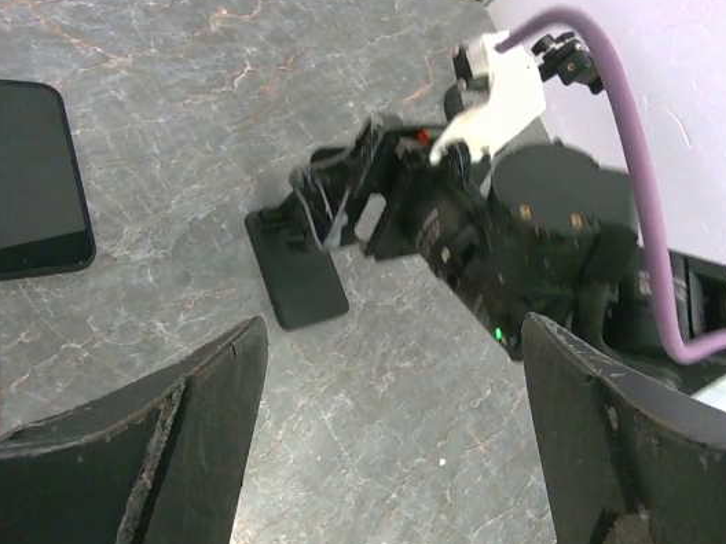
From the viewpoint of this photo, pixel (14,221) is 38.5 centimetres away.
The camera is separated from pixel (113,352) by 40.3 centimetres.
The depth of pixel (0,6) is 43.6 centimetres.
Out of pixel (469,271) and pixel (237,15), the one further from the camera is pixel (237,15).
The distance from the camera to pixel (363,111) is 62.1 centimetres.
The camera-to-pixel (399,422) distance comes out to 51.7 centimetres.
